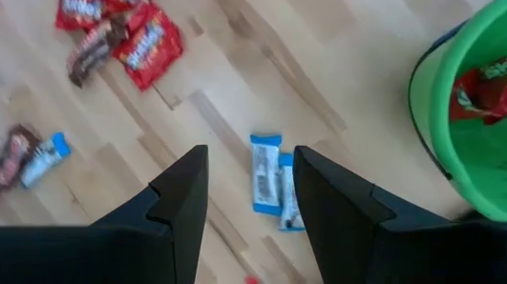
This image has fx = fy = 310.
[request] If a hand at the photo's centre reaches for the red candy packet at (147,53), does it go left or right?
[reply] left
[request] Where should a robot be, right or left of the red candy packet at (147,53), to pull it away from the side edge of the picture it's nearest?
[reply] right
